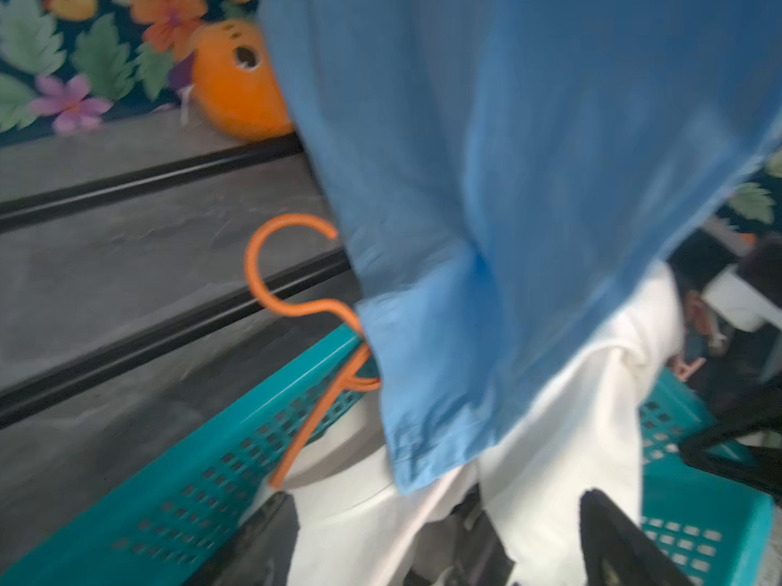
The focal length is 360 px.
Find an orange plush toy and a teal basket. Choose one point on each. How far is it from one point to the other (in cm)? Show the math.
Orange plush toy: pixel (236, 93), depth ≈ 35.0 cm
Teal basket: pixel (112, 566), depth ≈ 16.4 cm
Difference in the image plane ≈ 31.1 cm
Depth difference = 35.0 − 16.4 = 18.6 cm
Straight-line distance = √(difference in the image plane² + depth difference²) = √(31.1² + 18.6²) = 36.2 cm
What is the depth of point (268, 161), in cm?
40.5
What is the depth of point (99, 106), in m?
0.385
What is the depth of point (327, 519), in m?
0.206
